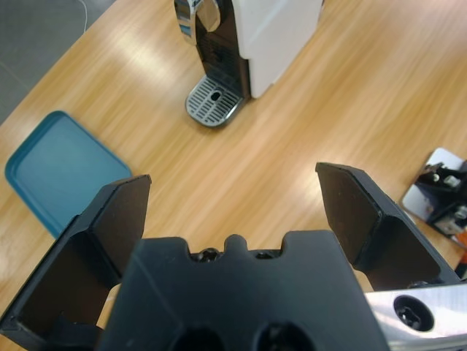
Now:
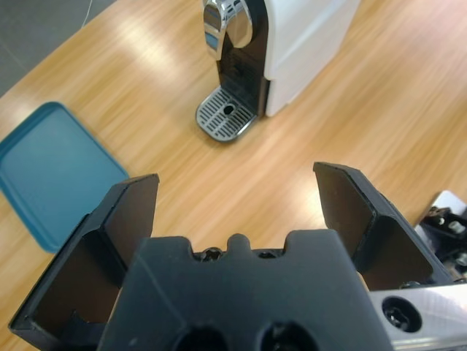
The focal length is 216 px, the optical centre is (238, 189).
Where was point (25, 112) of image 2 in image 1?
[32, 124]
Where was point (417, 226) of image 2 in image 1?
[412, 186]
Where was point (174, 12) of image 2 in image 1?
[158, 14]
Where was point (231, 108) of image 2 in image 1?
[218, 94]
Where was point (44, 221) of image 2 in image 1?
[59, 220]
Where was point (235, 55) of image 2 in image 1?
[211, 40]
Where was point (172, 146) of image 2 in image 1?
[167, 138]
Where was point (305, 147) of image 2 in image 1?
[293, 123]
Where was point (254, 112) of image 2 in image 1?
[240, 95]
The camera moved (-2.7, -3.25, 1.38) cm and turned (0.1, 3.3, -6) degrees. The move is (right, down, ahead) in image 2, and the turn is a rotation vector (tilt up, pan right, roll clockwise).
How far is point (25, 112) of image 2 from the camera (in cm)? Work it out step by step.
In image 1: (32, 124)
Lens distortion: too large to triangulate
Depth ≈ 39.1 cm
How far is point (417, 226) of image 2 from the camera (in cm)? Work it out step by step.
In image 1: (412, 186)
Lens distortion: small
Without the rotation = (412, 186) rotated by (-0.1, -3.3, 6) degrees = (392, 203)
Parallax in x = 392 - 417 = -25 px
Pixels from centre = 392 - 238 = 154 px
Depth = (focal length × move right - pixels from centre × move ahead) / parallax = (216 × (-2.7) - 154 × 1.38) / (-25) = (-583.2 - 212.52) / (-25) = -795.72 / (-25) = 31.8 cm
